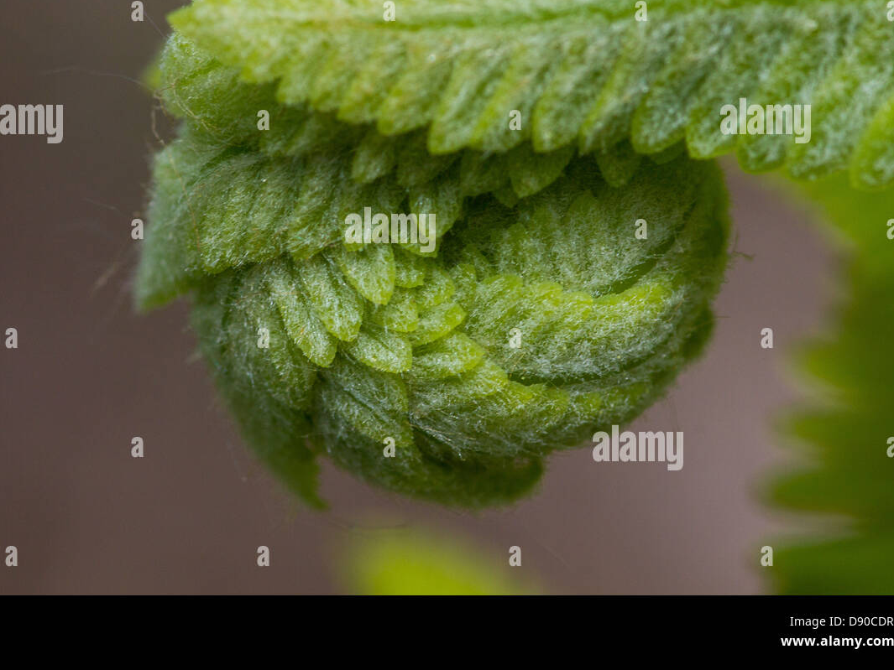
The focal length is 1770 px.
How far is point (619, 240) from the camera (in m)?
0.075
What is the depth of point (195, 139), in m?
0.076
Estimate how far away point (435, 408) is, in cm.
7.6
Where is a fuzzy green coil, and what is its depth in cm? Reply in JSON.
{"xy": [416, 315], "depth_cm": 7.4}
